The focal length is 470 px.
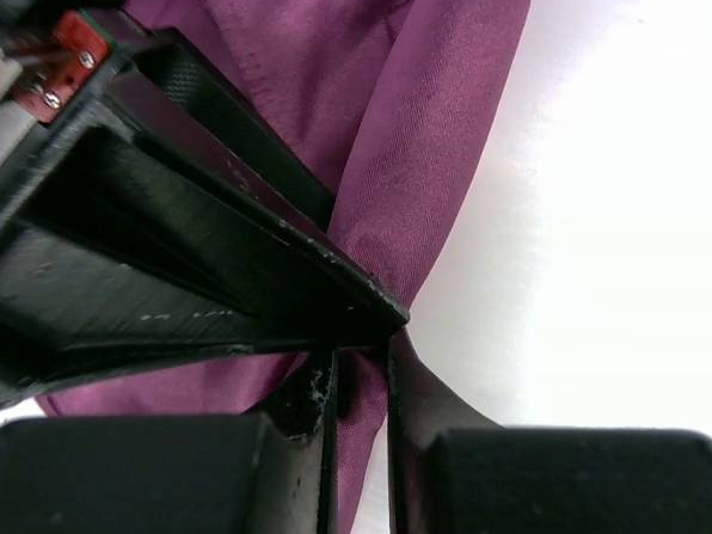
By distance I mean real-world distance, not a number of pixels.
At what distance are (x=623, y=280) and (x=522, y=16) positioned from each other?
0.08 m

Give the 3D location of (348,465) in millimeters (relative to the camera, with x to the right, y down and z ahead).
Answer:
(-2, 61, 142)

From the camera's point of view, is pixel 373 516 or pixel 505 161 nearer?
pixel 505 161

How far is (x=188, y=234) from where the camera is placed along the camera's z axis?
88 mm

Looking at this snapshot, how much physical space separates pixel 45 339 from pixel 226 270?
0.04 metres

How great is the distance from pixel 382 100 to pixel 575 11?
0.06 metres

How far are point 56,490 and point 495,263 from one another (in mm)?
129

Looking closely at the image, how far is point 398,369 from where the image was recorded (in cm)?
10.7

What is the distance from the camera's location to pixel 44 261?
0.266ft

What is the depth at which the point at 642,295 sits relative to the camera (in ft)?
0.43

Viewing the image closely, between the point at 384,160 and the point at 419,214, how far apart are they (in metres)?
0.02

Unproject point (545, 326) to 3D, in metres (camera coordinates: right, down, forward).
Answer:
(0.058, 0.018, 0.141)

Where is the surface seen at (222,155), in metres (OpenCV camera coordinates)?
(-0.025, -0.021, 0.089)

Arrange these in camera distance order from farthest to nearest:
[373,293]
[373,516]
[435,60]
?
[373,516] > [435,60] > [373,293]

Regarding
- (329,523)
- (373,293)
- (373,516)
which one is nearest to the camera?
(329,523)

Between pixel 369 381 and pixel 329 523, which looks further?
pixel 369 381

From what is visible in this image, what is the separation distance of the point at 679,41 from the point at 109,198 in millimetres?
141

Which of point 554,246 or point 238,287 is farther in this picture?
point 554,246

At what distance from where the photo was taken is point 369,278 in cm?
11.3

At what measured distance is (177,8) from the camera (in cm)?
16.0

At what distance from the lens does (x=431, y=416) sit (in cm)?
8.0

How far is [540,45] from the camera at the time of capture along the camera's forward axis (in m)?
0.13

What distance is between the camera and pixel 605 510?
0.098 ft
